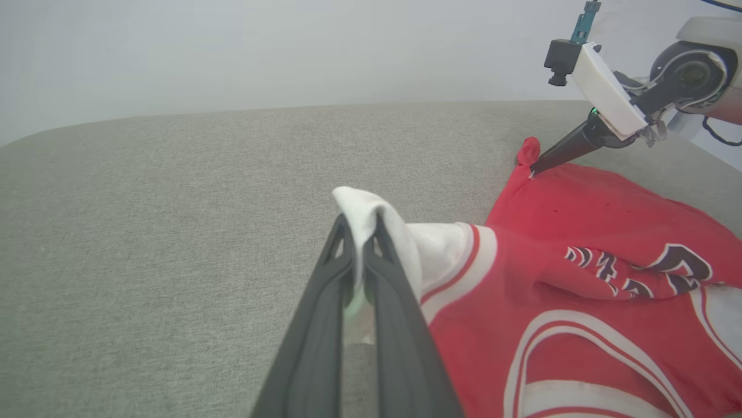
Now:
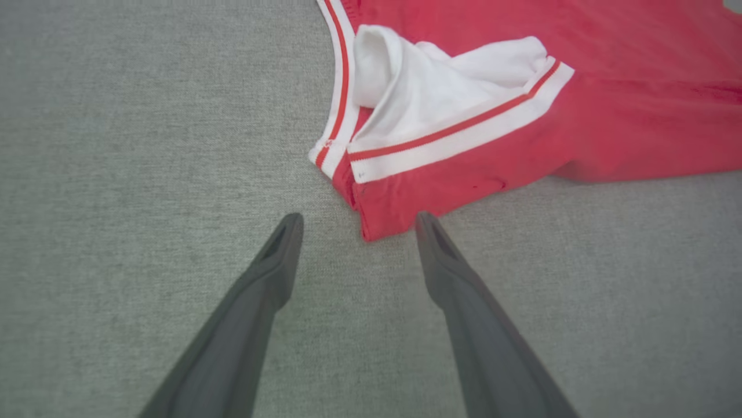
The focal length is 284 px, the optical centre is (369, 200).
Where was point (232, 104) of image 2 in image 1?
[207, 275]
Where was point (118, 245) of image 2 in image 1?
[110, 401]
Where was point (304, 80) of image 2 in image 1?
[262, 249]
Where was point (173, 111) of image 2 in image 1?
[163, 285]
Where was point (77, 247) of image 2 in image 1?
[77, 405]
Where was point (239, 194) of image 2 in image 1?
[208, 347]
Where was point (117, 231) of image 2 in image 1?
[110, 388]
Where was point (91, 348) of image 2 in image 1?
out of view
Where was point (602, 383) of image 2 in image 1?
out of view
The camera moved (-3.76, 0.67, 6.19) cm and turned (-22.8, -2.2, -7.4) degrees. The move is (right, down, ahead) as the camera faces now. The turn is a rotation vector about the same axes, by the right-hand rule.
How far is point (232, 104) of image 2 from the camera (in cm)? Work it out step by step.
Match in image 1: (207, 275)
Lens distortion: small
With the camera's turn undone = (207, 275) rotated by (22.8, 2.2, 7.4) degrees = (222, 140)
Disparity in y = 140 - 104 = 36 px
Pixels from centre = 140 - 200 = -60 px
Depth = (focal length × move down - pixels from centre × move ahead) / disparity = (284 × 0.67 - (-60) × 6.19) / 36 = (190.28 - (-371.4)) / 36 = 561.68 / 36 = 15.6 cm
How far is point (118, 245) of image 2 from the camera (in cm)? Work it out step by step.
Match in image 1: (110, 401)
Lens distortion: too large to triangulate
Depth by eye ≈ 12.3 cm
